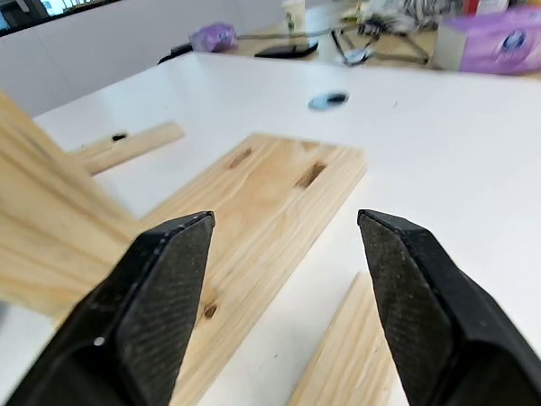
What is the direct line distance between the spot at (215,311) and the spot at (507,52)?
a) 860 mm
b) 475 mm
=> b) 475 mm
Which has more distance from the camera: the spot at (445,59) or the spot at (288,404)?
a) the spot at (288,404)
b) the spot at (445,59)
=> b) the spot at (445,59)
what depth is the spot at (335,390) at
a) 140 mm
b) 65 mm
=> a) 140 mm
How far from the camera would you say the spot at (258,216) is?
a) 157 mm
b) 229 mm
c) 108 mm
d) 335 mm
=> b) 229 mm
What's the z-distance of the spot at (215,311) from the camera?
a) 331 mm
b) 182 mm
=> b) 182 mm
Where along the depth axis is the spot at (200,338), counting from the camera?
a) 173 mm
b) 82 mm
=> a) 173 mm
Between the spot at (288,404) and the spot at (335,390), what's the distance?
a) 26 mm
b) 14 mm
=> a) 26 mm
